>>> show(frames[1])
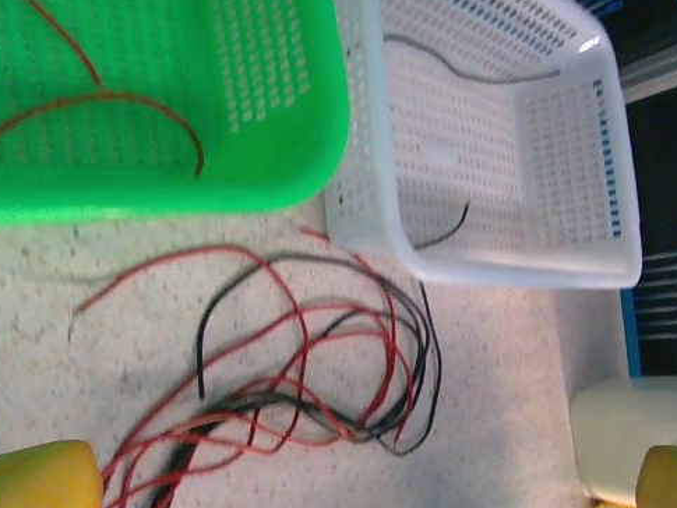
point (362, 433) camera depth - 0.397 m
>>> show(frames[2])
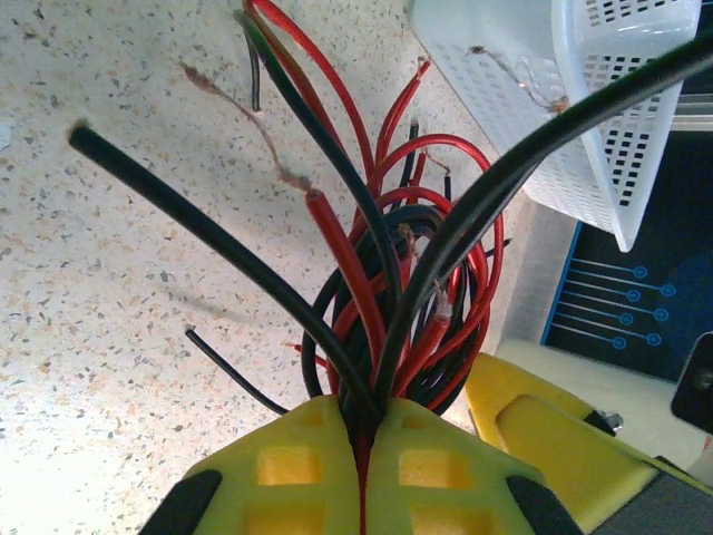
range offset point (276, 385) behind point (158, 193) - 0.177 m
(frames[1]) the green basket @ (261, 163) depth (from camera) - 0.309 m
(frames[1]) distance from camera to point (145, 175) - 0.324 m
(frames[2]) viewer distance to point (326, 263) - 0.253 m
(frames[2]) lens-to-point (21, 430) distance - 0.152 m
